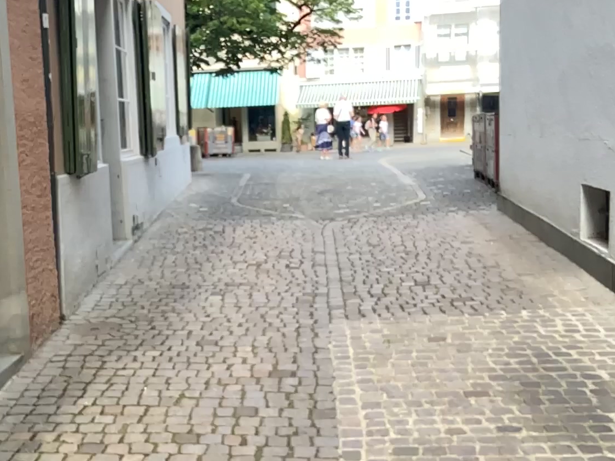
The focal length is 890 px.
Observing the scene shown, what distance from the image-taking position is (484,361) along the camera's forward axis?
431 cm

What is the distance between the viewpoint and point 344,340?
187 inches

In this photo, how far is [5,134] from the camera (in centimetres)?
430

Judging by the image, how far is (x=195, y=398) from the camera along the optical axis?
3902mm

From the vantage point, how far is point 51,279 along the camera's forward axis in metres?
4.87

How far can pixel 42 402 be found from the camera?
382 cm

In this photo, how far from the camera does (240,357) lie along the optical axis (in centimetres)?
450

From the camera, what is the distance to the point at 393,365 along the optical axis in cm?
430

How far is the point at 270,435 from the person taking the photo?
350 centimetres
